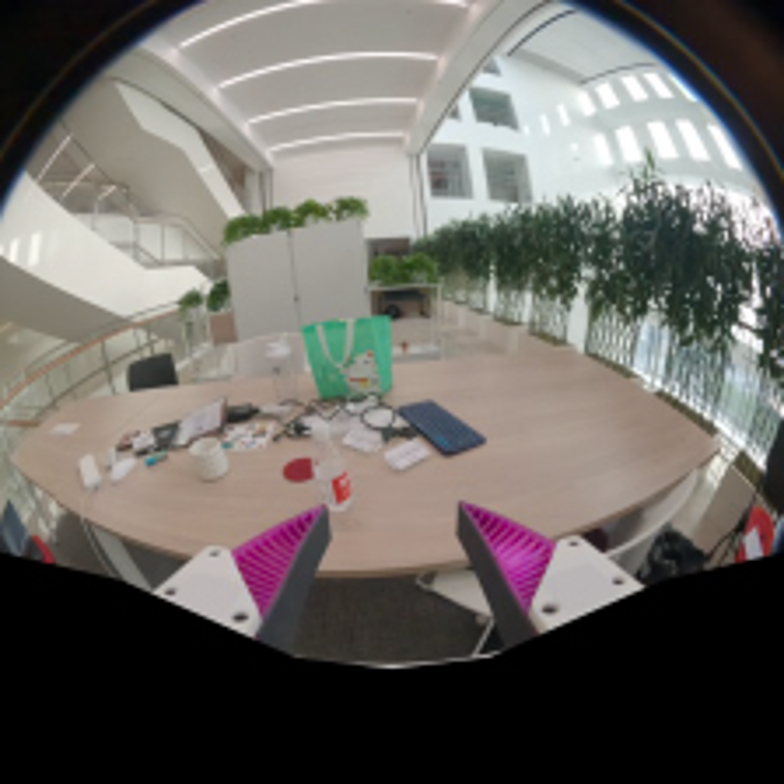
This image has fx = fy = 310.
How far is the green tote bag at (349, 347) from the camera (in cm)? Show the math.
Physical size ≈ 23.1 cm
Endpoints: (345, 318), (355, 391)
Apparent size = √((355 - 345)² + (391 - 318)²) = 74 px
Distance = focal length · physical size / apparent size = 310 · 23.1 / 74 = 96.8 cm
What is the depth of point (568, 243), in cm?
228.5
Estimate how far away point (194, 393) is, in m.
1.161
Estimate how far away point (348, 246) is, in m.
2.919
